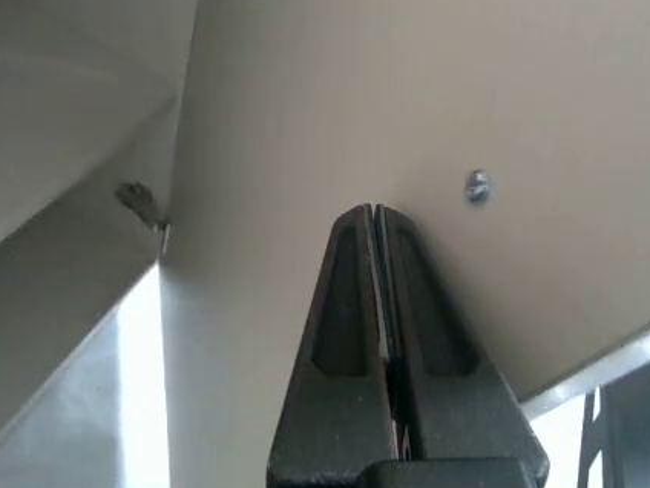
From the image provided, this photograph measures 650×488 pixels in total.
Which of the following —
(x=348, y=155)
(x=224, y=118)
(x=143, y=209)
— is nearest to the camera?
(x=348, y=155)

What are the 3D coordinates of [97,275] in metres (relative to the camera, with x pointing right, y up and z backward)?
(-0.269, -0.037, -0.596)

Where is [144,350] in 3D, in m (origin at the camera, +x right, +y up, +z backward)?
(-0.255, -0.151, -0.711)

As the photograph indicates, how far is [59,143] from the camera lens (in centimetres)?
37.7

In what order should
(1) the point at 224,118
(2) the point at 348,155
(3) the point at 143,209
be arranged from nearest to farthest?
(2) the point at 348,155 < (1) the point at 224,118 < (3) the point at 143,209

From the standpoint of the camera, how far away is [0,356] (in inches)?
20.57

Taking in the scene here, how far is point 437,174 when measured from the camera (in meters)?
0.135

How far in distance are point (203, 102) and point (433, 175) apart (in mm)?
304

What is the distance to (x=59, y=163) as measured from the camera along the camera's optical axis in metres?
0.369

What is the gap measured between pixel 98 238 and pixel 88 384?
20.0 centimetres

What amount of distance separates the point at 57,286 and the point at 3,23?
28.3cm

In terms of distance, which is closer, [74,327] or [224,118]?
[224,118]

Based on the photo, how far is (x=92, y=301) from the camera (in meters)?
0.580

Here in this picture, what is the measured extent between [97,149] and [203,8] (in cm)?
14.1

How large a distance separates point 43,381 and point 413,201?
52.3 cm

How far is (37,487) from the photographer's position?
1.906 ft

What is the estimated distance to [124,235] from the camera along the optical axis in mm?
627

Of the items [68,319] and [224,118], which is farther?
[68,319]

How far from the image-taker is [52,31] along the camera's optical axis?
1.407 feet

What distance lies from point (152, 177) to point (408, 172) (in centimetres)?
44.3

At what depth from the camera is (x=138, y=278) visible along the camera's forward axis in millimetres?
615

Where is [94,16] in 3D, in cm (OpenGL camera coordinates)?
(-19.3, 19.1, -42.2)

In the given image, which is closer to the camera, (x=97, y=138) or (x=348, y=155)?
(x=348, y=155)
